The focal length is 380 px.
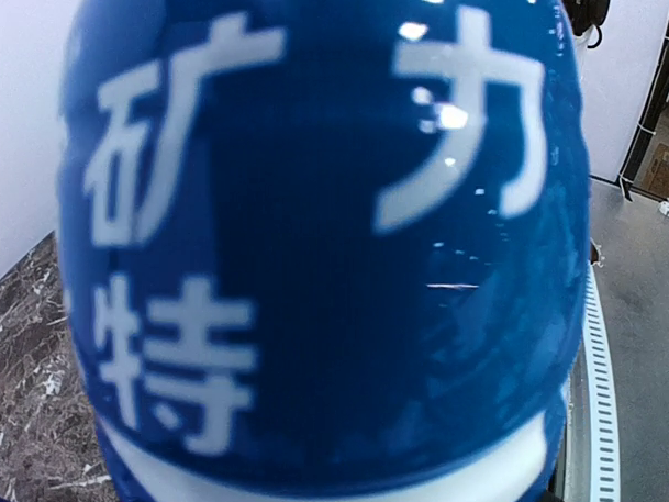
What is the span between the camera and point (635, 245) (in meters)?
0.525

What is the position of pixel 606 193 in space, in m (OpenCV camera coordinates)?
(0.579, -0.122, 0.654)

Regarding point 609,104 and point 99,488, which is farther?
point 609,104

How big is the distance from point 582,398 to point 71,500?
51.1 cm

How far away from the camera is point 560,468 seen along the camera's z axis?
26.8 centimetres

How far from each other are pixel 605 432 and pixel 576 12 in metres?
0.448

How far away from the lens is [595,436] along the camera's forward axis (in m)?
0.287

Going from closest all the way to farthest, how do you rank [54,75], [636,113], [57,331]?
[57,331] < [54,75] < [636,113]

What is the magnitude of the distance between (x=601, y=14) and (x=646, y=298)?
1.308 ft

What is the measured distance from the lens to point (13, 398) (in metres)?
0.289

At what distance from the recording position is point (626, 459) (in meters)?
0.262

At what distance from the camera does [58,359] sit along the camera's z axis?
336mm

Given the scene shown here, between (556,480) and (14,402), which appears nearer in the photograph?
(556,480)

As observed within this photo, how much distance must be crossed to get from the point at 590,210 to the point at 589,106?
0.237m

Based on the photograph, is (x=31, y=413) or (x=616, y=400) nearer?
(x=31, y=413)

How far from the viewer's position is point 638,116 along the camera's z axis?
1.938 feet

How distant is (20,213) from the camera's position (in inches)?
18.12

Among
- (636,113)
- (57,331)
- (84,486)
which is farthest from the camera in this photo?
(636,113)

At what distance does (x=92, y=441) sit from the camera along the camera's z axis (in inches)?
10.84

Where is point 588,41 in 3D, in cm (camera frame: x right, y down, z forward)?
(29.9, -24.6, 32.6)

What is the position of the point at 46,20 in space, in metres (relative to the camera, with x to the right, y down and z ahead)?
(-0.453, -0.368, 0.397)

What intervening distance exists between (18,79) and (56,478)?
21.44 inches

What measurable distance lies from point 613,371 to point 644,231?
392 millimetres
